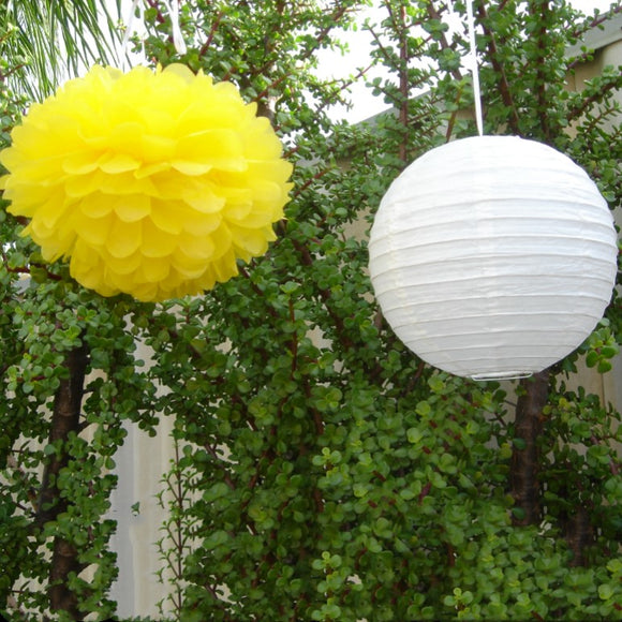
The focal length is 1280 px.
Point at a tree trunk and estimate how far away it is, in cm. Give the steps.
Location: (49, 482)
Edge pixels: (56, 610), (71, 351)
Apparent size = √((71 − 56)² + (610 − 351)²) = 259 px
Actual size ≈ 48.7 cm
Depth = focal length × actual size ÷ apparent size = 1280 × 48.7 ÷ 259 = 240.7 cm
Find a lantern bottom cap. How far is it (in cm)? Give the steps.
Location: (501, 375)
Edge pixels: (469, 376), (532, 373)
Apparent size = √((532 − 469)² + (376 − 373)²) = 63 px
Actual size ≈ 8.5 cm
Depth = focal length × actual size ÷ apparent size = 1280 × 8.5 ÷ 63 = 172.7 cm
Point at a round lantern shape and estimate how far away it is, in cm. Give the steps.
Location: (493, 256)
Edge pixels: (373, 284), (613, 228)
Apparent size = √((613 − 373)² + (284 − 228)²) = 246 px
Actual size ≈ 30.7 cm
Depth = focal length × actual size ÷ apparent size = 1280 × 30.7 ÷ 246 = 159.7 cm
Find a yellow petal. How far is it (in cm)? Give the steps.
Location: (118, 163)
Edge pixels: (99, 164), (139, 162)
Apparent size = √((139 − 99)² + (164 − 162)²) = 40 px
Actual size ≈ 4.5 cm
Depth = focal length × actual size ÷ apparent size = 1280 × 4.5 ÷ 40 = 144.0 cm
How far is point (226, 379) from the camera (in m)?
2.192
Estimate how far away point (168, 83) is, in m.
1.465
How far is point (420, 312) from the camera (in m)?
1.635
